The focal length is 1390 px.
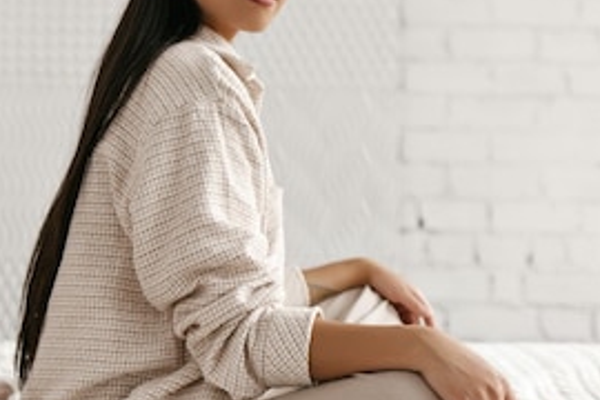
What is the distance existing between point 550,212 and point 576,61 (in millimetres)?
518

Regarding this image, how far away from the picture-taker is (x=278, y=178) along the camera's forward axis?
4618 mm

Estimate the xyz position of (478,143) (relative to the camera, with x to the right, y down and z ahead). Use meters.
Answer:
(0.60, -0.19, 4.70)

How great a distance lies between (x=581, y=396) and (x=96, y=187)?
3.66ft

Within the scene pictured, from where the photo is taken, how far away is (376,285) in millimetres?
2166

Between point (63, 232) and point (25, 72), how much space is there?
8.96 feet

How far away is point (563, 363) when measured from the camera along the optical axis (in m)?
2.73

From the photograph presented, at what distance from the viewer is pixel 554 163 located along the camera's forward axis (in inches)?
186

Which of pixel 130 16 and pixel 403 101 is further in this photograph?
pixel 403 101

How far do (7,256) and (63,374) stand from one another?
286 centimetres

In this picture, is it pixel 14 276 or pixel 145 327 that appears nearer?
pixel 145 327

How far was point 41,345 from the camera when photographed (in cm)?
175

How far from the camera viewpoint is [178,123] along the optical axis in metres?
1.63

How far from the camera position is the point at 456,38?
15.3 feet

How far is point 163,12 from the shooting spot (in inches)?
72.1

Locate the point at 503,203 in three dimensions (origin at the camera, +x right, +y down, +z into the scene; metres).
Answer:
(0.68, 0.01, 4.71)

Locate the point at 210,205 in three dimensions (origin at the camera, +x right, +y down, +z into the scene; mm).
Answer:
(-103, 6, 1589)

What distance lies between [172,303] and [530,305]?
3.25m

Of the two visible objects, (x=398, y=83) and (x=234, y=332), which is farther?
(x=398, y=83)

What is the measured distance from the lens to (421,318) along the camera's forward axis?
7.01 feet

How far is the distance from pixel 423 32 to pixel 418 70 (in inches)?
5.1
